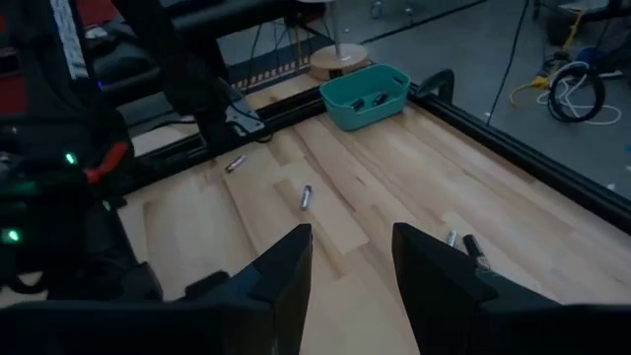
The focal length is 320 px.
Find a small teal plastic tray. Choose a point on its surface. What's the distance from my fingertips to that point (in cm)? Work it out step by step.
Where the fingertips would meet: at (349, 234), depth ≈ 10.9 cm
Small teal plastic tray: at (378, 79), depth ≈ 64.2 cm
Ahead = object depth − fingertip depth = 64.2 − 10.9 = 53.3 cm
Right of the fingertips ≈ 10.9 cm
Down from the fingertips ≈ -21.9 cm
Straight-line distance = √(ahead² + right² + down²) = √(53.3² + 10.9² + (-21.9)²) = 58.6 cm
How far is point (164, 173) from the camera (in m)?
0.560
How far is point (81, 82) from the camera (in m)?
0.268
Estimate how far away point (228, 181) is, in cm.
53.3
